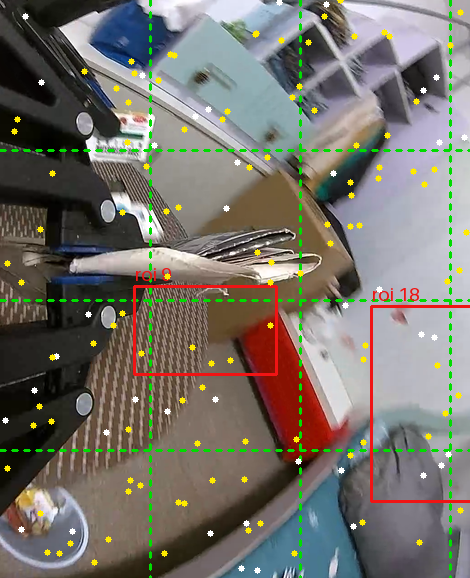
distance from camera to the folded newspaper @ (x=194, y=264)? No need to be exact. Approximately 9 centimeters.
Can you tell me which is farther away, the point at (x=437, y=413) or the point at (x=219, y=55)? The point at (x=437, y=413), I'd say.
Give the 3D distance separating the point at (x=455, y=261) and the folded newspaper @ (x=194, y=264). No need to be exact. It's about 162 centimeters.
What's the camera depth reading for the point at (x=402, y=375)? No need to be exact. Approximately 131 centimeters.
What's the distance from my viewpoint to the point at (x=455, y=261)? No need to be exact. Estimated at 117 centimeters.
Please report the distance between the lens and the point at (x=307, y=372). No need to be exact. The depth is 134 centimeters.
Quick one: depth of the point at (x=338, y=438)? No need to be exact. About 132 centimeters.
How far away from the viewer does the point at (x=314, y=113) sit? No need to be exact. 107 centimeters, roughly.
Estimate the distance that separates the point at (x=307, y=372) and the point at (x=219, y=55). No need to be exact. Just about 141 centimeters.
